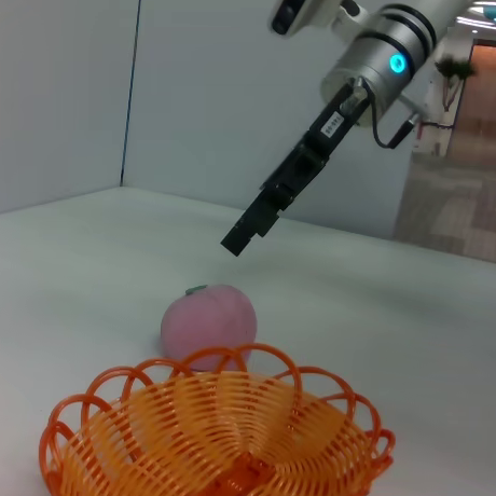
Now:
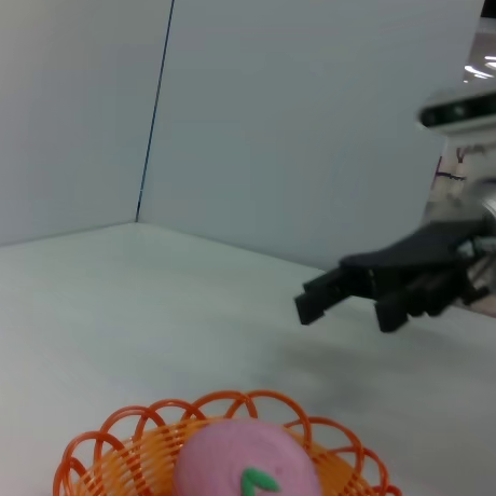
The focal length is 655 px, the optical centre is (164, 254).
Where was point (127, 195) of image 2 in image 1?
[109, 159]
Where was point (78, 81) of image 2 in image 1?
[49, 42]
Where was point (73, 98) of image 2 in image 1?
[46, 61]
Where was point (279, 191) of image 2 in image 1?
[263, 145]
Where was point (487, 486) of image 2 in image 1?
[481, 425]
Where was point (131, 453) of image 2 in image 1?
[119, 414]
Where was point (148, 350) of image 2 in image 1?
[136, 313]
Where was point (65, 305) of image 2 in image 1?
[50, 273]
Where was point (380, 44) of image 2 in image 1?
out of view
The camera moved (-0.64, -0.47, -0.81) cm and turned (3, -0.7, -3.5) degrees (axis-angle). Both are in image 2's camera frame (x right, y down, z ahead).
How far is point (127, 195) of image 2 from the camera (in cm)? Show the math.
Match in image 1: (109, 159)
Lens distortion: small
Corrected for the turn = (109, 159) rotated by (-3, 0.7, 3.5) degrees = (122, 191)
Disparity in x = 122 − 127 = -5 px, too small to triangulate
Depth by eye ≈ 86.2 cm
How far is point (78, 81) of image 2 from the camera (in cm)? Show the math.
Match in image 1: (49, 42)
Lens distortion: small
Corrected for the turn = (49, 42) rotated by (-3, 0.7, 3.5) degrees = (71, 73)
Disparity in y = 73 − 81 = -8 px, too small to triangulate
Depth by eye ≈ 71.3 cm
